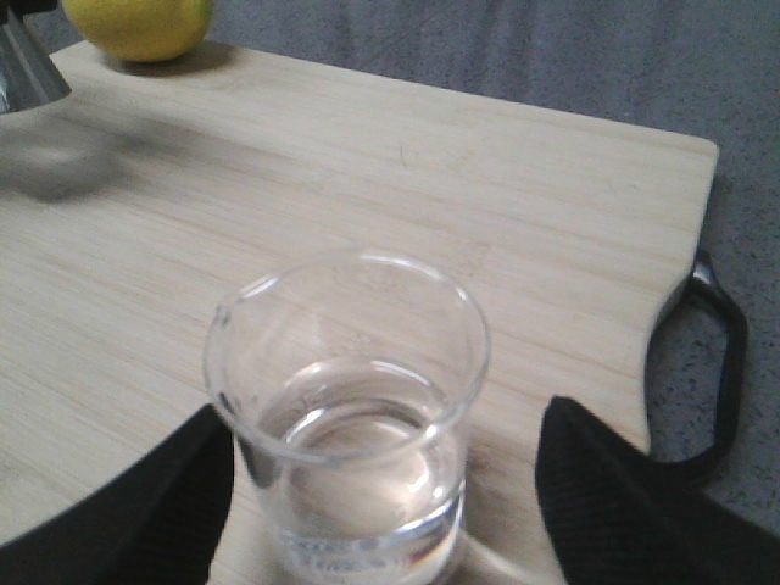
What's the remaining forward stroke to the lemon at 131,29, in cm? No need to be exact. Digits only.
25
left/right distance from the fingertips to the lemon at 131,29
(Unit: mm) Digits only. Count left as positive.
137
